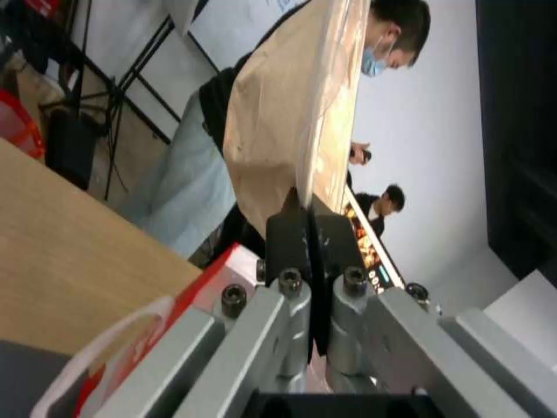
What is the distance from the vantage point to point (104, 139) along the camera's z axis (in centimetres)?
198.2

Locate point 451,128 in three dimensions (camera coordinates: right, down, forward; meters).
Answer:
(2.218, -0.782, 3.576)

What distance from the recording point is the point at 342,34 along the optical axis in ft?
0.462

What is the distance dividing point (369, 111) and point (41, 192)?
3.120m

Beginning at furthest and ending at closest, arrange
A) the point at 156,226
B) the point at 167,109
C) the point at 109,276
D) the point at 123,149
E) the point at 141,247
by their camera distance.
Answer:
the point at 167,109, the point at 123,149, the point at 156,226, the point at 141,247, the point at 109,276

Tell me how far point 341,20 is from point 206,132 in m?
0.971

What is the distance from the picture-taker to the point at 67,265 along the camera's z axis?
1.474ft

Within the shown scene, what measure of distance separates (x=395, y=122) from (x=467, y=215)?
202.5cm

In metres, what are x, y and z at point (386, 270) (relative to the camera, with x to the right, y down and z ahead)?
(0.510, 0.211, 1.321)

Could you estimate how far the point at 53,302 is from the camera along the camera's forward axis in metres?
0.404

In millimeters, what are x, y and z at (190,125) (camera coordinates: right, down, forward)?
(-333, -243, 1070)

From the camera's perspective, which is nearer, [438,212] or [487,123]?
[487,123]

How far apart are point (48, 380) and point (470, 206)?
5.073 meters

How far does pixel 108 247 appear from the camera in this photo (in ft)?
1.782

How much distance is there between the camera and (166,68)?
2603 millimetres

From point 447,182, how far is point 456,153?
335 millimetres

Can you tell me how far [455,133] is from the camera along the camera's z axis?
3641mm

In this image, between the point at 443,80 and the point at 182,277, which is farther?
the point at 443,80

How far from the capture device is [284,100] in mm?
157

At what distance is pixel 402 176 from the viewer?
3726 millimetres

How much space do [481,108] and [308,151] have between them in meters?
4.350

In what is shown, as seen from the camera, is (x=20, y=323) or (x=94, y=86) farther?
(x=94, y=86)

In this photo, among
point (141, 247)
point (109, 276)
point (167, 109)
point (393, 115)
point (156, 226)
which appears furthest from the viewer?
point (393, 115)
